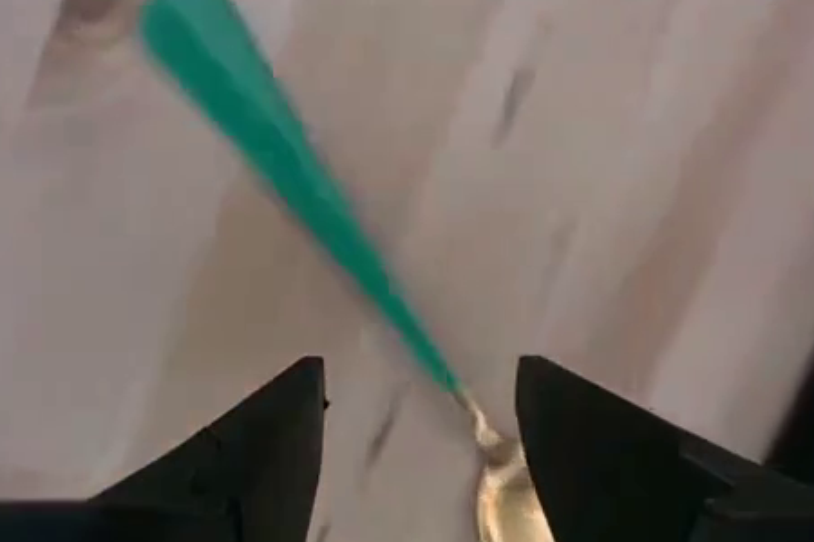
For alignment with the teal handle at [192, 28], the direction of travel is left.
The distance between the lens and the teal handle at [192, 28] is twelve centimetres.
